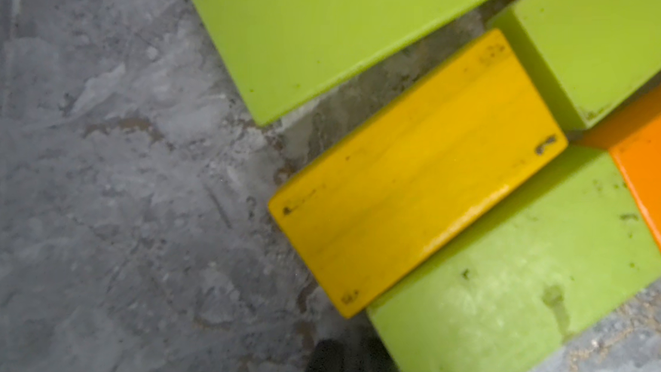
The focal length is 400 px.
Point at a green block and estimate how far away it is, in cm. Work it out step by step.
Position in the image: (516, 286)
Endpoints: (398, 367), (634, 199)
Size in pixels = √((634 − 398)² + (367 − 199)²) = 290 px
True size ≈ 5.8 cm
Distance from the camera = focal length × true size ÷ size in pixels = 400 × 5.8 ÷ 290 = 8.0 cm
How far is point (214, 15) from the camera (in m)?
0.077
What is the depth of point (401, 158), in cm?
8.0
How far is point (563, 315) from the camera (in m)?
0.084
